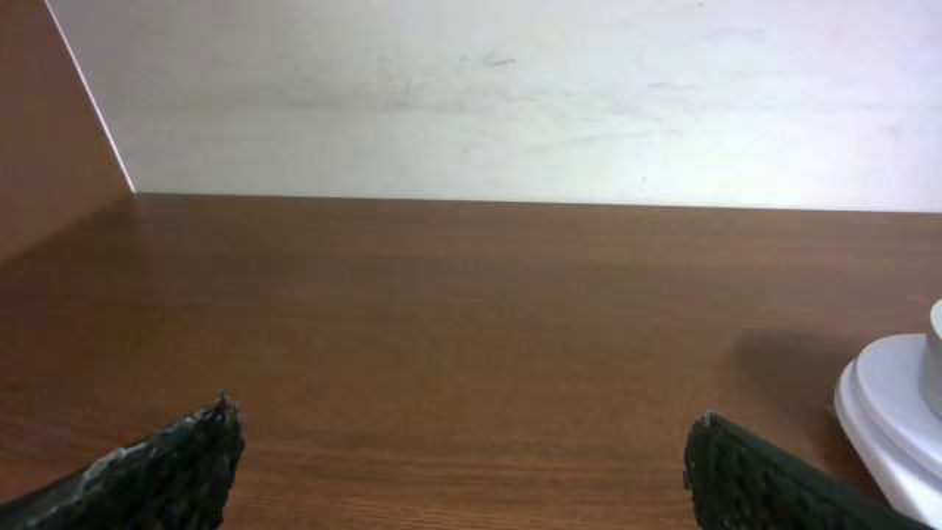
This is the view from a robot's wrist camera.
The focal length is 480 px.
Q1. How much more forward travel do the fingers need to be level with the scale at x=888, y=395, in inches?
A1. 5.6 inches.

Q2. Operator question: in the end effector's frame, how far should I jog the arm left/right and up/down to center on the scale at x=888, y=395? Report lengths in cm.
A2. Go 24.1 centimeters to the right and 11.5 centimeters down.

